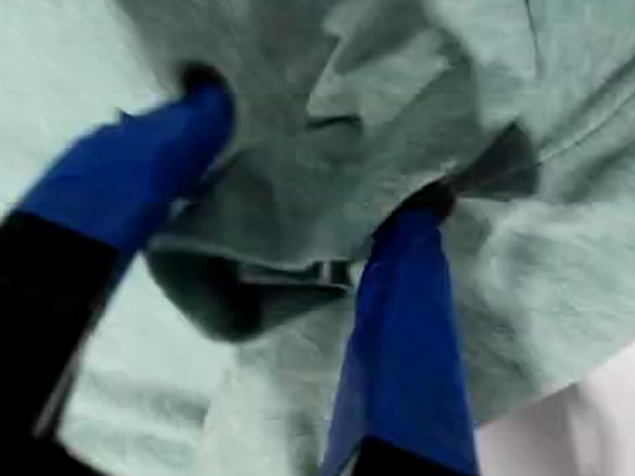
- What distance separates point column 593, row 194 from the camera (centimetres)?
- Roughly 14.5 centimetres.
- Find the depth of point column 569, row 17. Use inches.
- I'd estimate 5.3 inches.
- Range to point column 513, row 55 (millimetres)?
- The depth is 138 millimetres.
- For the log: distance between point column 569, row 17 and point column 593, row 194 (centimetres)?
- I'd say 3.1 centimetres.
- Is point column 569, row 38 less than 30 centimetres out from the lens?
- yes
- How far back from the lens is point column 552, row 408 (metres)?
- Maybe 0.211 metres.
